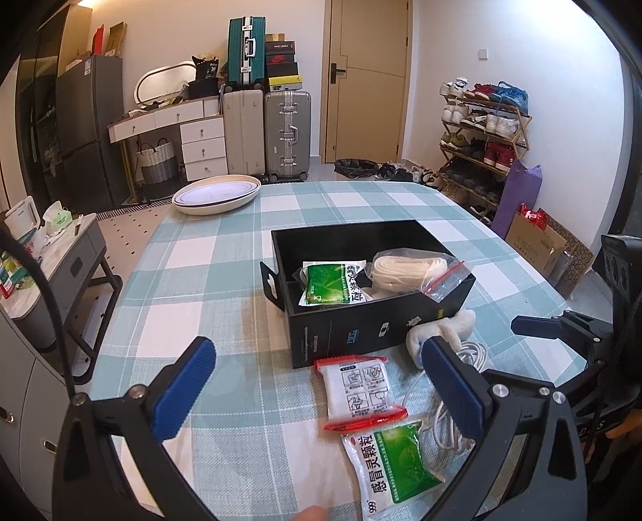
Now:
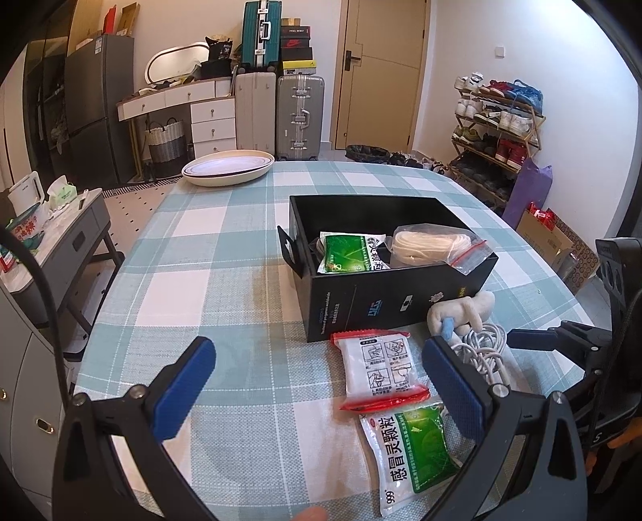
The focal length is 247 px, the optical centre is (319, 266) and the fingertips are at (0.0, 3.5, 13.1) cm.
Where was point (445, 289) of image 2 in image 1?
[422, 313]
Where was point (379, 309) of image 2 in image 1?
[357, 337]
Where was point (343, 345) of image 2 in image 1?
[325, 371]
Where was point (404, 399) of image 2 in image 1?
[382, 419]
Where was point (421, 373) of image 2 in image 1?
[400, 393]
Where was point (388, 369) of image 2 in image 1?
[365, 392]
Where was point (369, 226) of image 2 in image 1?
[350, 253]
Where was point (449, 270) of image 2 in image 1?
[423, 297]
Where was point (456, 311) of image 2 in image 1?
[434, 333]
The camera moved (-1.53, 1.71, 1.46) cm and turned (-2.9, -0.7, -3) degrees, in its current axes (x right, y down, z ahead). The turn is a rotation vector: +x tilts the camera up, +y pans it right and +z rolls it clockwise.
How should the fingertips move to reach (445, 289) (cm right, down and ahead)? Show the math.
Same point in image 1: (422, 313)
Lens distortion: too large to triangulate
Estimated depth ~ 19.1 cm
Right of the camera ~ 10.8 cm
Down from the camera ~ 2.0 cm
From the fingertips = (right, down, depth) - fingertips = (10.8, 2.0, 19.1) - (0.0, 3.5, 13.1) = (10.8, -1.5, 6.0) cm
Between the fingers? no
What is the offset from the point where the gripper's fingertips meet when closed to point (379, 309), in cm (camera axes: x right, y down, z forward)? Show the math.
Same point in image 1: (357, 337)
Lens distortion: small
Corrected for the turn = (357, 337) rotated by (2.9, 0.7, 3) degrees = (356, 326)
Shift in x = 356 - 379 = -23 px
Pixels from centre = 356 - 319 = 37 px
Depth = (focal length * move right - pixels from centre * move ahead) / shift = (247 * (-1.53) - 37 * 1.46) / (-23) = (-377.91 - 54.02) / (-23) = -431.93 / (-23) = 18.8 cm
Right of the camera ~ 4.7 cm
Down from the camera ~ 3.4 cm
From the fingertips = (right, down, depth) - fingertips = (4.7, 3.4, 18.8) - (0.0, 3.5, 13.1) = (4.7, -0.1, 5.7) cm
Between the fingers? no
